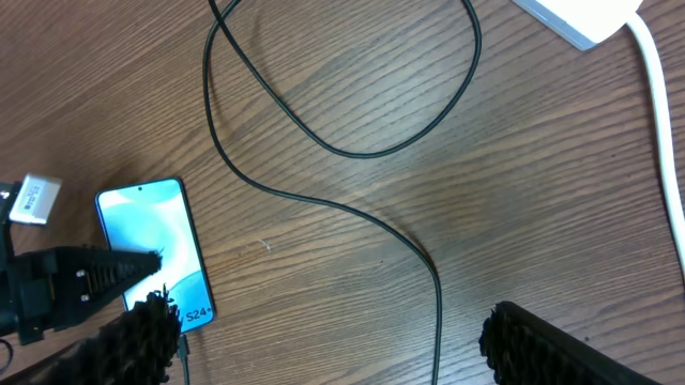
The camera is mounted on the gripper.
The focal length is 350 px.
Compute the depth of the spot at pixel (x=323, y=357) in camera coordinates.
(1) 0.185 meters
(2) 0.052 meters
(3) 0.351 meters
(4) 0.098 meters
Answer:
3
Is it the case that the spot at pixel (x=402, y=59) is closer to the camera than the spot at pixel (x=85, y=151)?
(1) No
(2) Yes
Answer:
2
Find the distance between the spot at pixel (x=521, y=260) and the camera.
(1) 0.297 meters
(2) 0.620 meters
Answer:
1
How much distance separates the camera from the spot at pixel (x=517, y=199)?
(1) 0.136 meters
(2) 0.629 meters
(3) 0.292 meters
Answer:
3
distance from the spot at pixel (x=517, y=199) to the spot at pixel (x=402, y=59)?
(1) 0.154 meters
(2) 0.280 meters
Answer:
1
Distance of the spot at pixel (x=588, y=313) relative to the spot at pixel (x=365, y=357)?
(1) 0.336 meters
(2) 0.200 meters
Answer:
2
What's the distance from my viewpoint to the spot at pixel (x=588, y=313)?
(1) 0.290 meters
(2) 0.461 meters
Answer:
1
